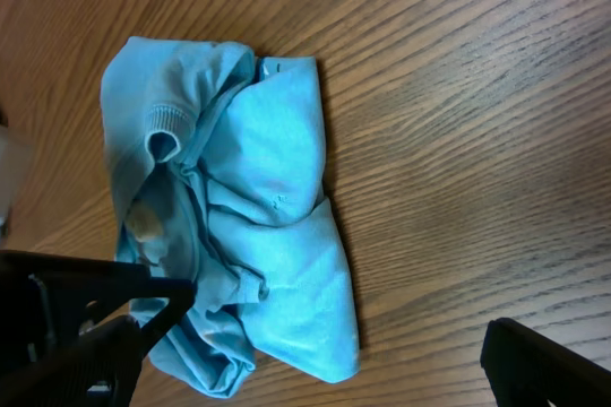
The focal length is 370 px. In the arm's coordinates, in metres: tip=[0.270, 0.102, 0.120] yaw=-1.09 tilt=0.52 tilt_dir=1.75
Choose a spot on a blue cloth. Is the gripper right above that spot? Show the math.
Blue cloth: pixel (214, 118)
Spot straight below the gripper: (425, 209)
Gap right in the image ≈ -0.121 m
Gap up in the image ≈ 0.046 m
Image right, in the arm's axes = (cos(yaw), sin(yaw)) = (cos(-1.09), sin(-1.09)) = (0.462, -0.887)
Image up, in the arm's axes = (-sin(yaw), cos(yaw)) = (0.887, 0.462)
Move = gap right · image right + gap up · image up = -0.121 · (0.462, -0.887) + 0.046 · (0.887, 0.462) = (-0.015, 0.129) m
Target = tip + move = (0.270, 0.102) + (-0.015, 0.129) = (0.255, 0.231) m
Length of the move = √((-0.015)² + 0.129²) = 0.130 m
Lined up (within 0.02 m)? 0.130 ≥ 0.02, so no
